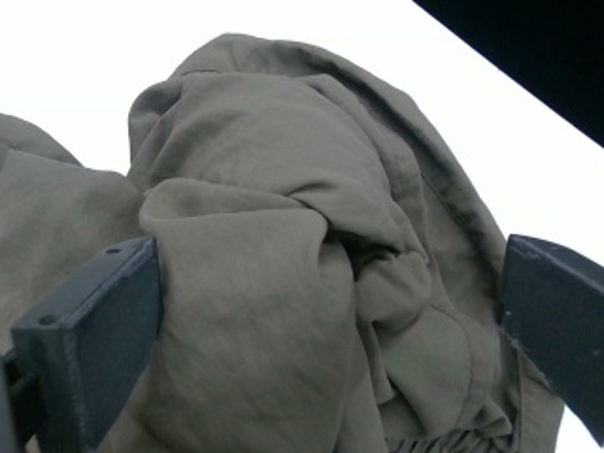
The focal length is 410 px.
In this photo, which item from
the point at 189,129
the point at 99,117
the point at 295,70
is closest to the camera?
the point at 189,129

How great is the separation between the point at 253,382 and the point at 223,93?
0.304 ft

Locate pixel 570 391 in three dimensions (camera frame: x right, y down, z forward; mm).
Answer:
(49, 30, 74)

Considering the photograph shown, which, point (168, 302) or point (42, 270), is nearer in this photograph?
point (168, 302)

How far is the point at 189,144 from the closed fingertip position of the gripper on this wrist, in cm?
5.4

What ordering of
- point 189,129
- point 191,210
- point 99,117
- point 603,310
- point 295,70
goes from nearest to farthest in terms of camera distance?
point 603,310 → point 191,210 → point 189,129 → point 295,70 → point 99,117

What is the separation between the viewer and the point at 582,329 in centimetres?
7.1

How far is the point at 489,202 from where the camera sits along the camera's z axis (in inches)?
12.32

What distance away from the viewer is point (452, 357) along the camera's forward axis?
131mm

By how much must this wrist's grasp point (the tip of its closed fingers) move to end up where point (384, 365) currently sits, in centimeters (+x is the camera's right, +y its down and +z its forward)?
(1.6, 3.4, 1.0)

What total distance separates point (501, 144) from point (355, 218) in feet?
1.02

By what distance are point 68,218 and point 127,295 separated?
0.227 feet

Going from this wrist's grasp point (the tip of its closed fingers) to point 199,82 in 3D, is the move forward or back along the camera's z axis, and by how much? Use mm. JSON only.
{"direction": "forward", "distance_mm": 26}

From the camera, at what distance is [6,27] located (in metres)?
0.26

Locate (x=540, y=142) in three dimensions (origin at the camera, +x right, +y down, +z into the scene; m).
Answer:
(0.215, -0.076, 0.369)

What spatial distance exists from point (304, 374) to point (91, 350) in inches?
1.54

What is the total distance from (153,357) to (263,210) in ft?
0.12

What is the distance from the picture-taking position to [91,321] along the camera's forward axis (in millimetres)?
61

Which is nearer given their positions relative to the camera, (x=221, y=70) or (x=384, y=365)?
(x=384, y=365)

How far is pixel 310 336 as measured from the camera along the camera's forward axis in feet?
0.26

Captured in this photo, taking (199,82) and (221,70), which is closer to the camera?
(199,82)

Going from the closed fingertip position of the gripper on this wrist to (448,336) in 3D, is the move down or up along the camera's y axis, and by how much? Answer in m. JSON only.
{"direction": "down", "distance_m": 0.028}

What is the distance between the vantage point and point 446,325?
0.447 feet

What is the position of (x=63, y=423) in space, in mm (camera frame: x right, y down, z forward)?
(-35, 29, 59)

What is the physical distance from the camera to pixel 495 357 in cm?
15.6

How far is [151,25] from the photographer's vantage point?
30.5cm

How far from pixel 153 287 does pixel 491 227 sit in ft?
0.39
